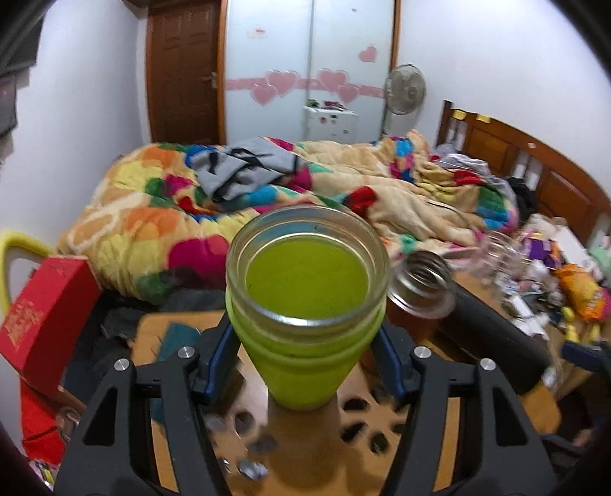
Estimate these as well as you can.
What's the straight distance from the surface at [258, 361] over to the green cup at [305, 305]? Round it.
4 cm
I want to know how far the surface at [266, 67] is from the surface at [393, 295]. Round it.
208 cm
Next, the distance between the surface at [433, 340] and the surface at [388, 173]. Round it.
80 cm
How far apart, point to point, are the surface at [360, 287] and the surface at [482, 351]? Round it.
23 cm
